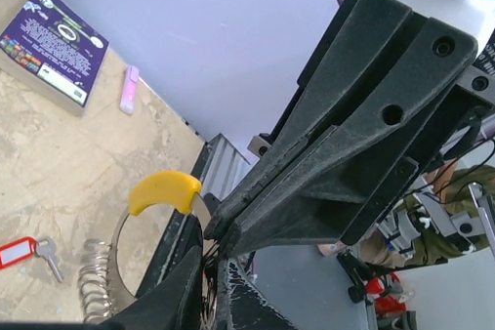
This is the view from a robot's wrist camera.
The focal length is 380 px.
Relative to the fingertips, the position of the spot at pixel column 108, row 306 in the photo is lower.
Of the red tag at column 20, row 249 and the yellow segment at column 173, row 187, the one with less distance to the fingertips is the yellow segment.
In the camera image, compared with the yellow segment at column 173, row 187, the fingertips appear lower.
